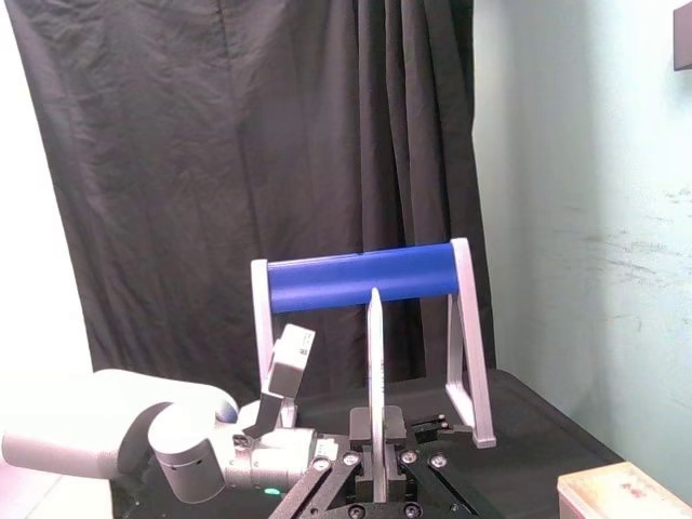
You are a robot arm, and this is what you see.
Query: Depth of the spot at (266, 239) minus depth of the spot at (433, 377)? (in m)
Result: The spot at (266, 239) sits deeper in the scene than the spot at (433, 377), by 0.49 metres.
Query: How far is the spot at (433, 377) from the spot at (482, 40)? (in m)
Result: The straight-line distance between the spot at (433, 377) and the spot at (482, 40) is 1.01 metres.
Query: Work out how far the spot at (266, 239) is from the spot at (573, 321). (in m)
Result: The direct distance between the spot at (266, 239) and the spot at (573, 321) works out to 0.86 metres.
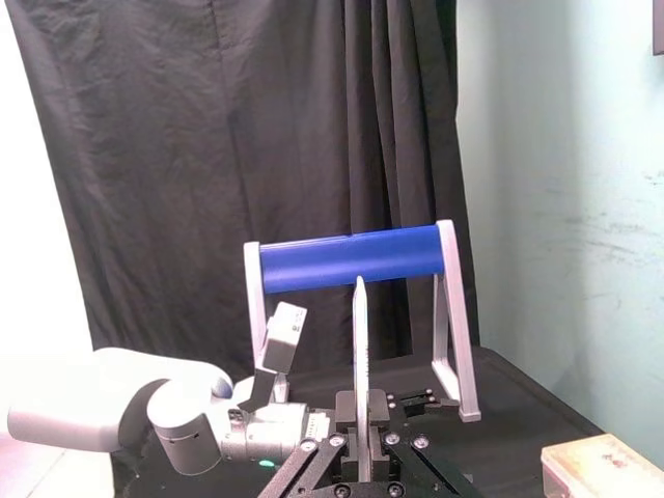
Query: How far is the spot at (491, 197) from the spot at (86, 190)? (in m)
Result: The straight-line distance between the spot at (491, 197) and the spot at (86, 190) is 1.34 metres.
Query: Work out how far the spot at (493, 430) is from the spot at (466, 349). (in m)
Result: The direct distance between the spot at (493, 430) and the spot at (466, 349) works out to 0.11 metres.
